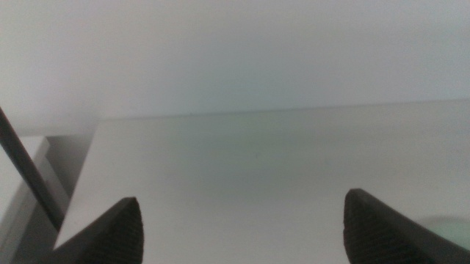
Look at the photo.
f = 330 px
Prompt: The thin dark rod at (29,172): left or right of the hand?
Response: Left

Prompt: Estimate how much forward motion is left before the fingertips draw level with the thin dark rod at (29,172). [cm]
Response: Approx. 26.3cm

